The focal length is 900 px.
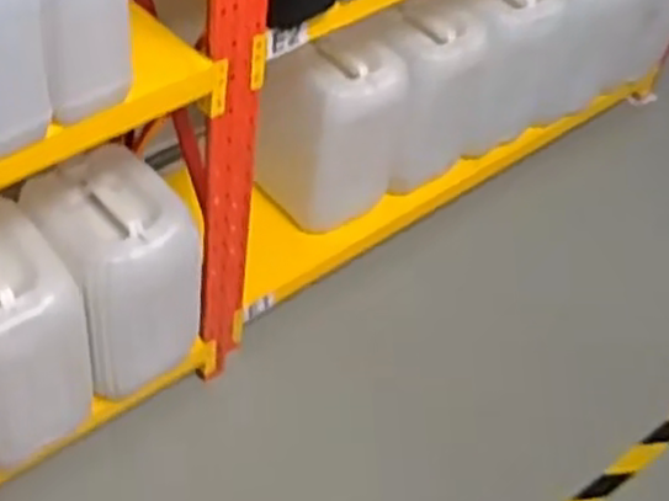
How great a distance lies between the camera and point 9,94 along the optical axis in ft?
3.375

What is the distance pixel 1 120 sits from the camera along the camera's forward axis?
1.046m

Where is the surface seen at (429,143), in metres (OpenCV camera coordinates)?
(0.200, -0.232, 1.990)

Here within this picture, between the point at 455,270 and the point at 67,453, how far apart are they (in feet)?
3.479

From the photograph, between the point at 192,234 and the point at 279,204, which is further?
the point at 279,204

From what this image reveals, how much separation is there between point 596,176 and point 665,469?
0.832 m

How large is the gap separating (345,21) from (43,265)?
59.9 cm

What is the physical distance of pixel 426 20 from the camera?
189.6 cm

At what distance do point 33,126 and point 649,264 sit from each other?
66.93 inches

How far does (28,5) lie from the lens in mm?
977

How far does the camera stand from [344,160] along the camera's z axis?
1.848m

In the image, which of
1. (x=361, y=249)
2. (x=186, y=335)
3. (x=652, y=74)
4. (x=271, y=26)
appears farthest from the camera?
(x=652, y=74)

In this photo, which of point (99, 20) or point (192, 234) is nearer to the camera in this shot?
point (99, 20)

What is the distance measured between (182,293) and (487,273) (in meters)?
0.953

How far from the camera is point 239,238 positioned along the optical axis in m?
1.610

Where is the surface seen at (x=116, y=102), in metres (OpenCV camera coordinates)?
(-0.289, -0.196, 1.169)

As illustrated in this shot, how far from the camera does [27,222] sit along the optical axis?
4.476 feet

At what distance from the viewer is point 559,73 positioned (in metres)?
2.138

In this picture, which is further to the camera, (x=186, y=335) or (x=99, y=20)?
(x=186, y=335)

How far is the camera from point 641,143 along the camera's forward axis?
2.453m

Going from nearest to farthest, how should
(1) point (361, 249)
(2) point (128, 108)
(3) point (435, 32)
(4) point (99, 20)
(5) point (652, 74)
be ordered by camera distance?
(4) point (99, 20) < (2) point (128, 108) < (3) point (435, 32) < (1) point (361, 249) < (5) point (652, 74)

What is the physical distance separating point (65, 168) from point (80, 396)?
1.285 feet

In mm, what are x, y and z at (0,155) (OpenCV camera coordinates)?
(-417, -118, 1084)
